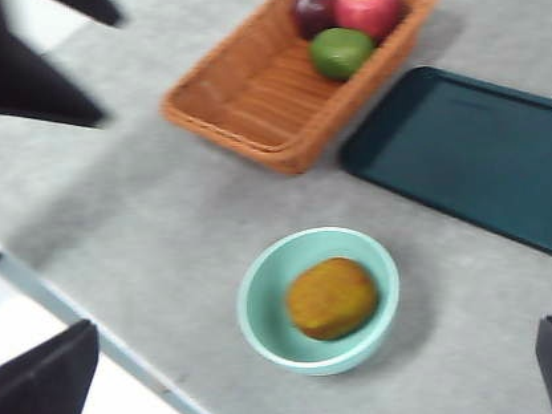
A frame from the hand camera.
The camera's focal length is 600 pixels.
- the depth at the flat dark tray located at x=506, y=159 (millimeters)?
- about 541 mm
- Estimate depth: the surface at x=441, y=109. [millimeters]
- about 604 mm
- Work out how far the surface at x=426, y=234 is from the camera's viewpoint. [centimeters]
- about 52.1 cm
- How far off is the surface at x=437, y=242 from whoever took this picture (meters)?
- about 0.513 m
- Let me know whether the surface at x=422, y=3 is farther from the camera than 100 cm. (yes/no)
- no
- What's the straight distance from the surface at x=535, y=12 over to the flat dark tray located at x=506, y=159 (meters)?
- about 0.230 m
